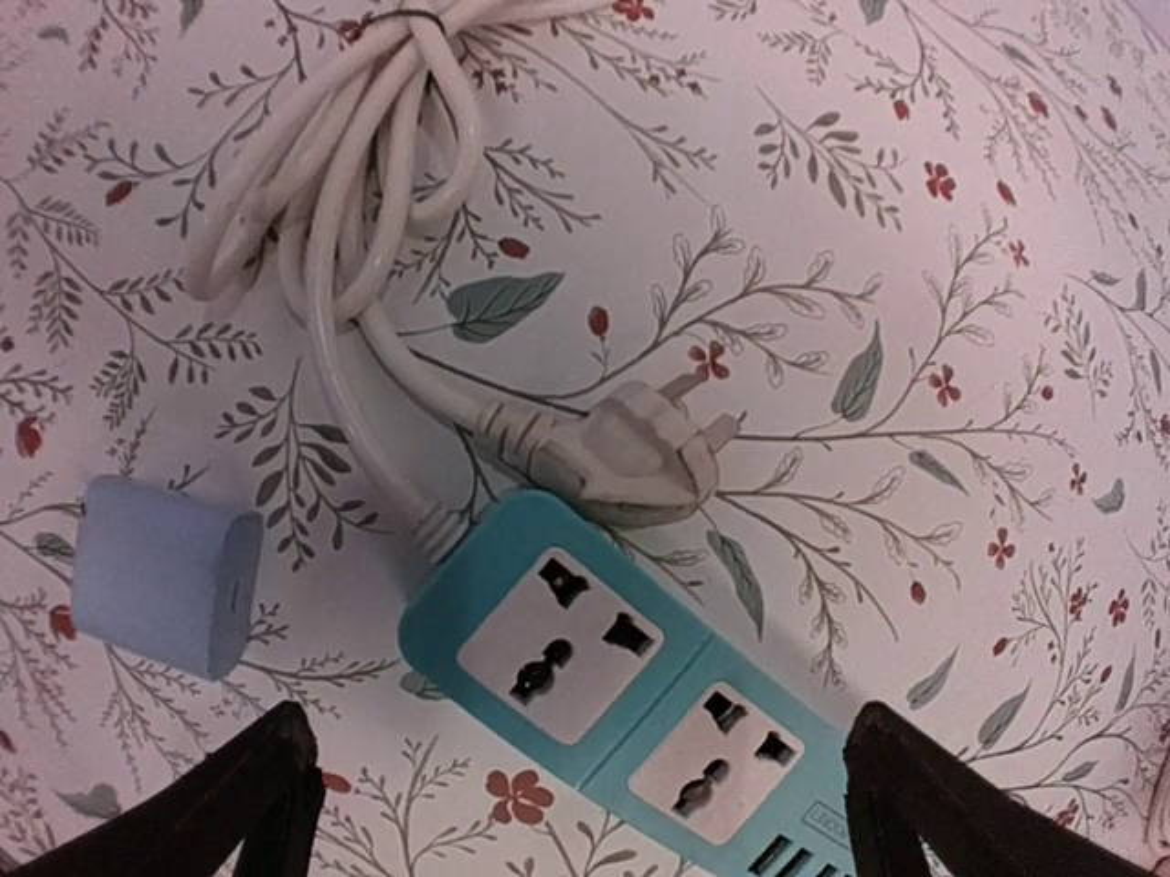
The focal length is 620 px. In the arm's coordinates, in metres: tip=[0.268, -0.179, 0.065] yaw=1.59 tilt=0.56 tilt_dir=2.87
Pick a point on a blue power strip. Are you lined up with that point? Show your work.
Blue power strip: at (538, 629)
Going straight down, the gripper lands at: (553, 689)
Error right in the picture ≈ -0.003 m
Error up in the picture ≈ 0.013 m
Picture right, in the arm's axes = (cos(yaw), sin(yaw)) = (cos(1.59), sin(1.59)) = (-0.019, 1.000)
Picture up, in the arm's axes = (-sin(yaw), cos(yaw)) = (-1.000, -0.019)
Move = error right × picture right + error up × picture up = -0.003 × (-0.019, 1.000) + 0.013 × (-1.000, -0.019) = (-0.013, -0.003) m
Goal = tip + move = (0.268, -0.179) + (-0.013, -0.003) = (0.255, -0.182) m
Length of the move = √((-0.013)² + (-0.003)²) = 0.013 m
Lined up (within 0.02 m)? 0.013 < 0.02, so yes
